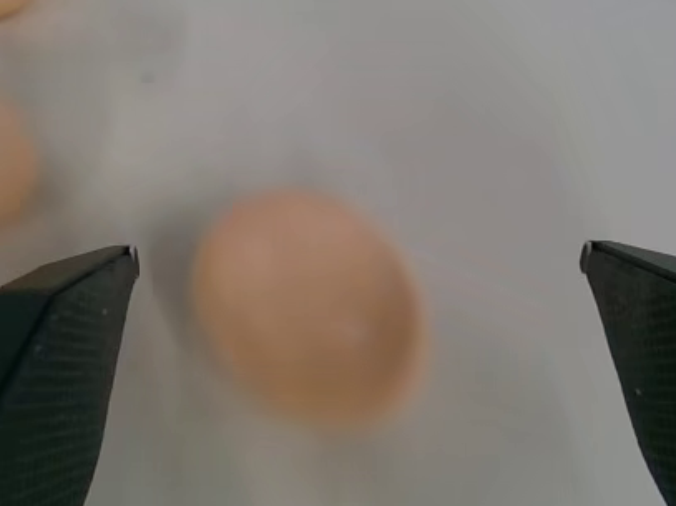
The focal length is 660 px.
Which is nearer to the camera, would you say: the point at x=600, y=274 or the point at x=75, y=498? The point at x=75, y=498
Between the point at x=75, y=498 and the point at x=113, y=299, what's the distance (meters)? 0.028 meters
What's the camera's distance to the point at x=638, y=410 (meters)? 0.089 meters
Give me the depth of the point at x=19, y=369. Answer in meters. 0.064 meters
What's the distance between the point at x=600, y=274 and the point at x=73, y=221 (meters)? 0.105 meters
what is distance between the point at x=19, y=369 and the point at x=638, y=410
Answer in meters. 0.076 meters
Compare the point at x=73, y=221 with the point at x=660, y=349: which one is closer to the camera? The point at x=660, y=349
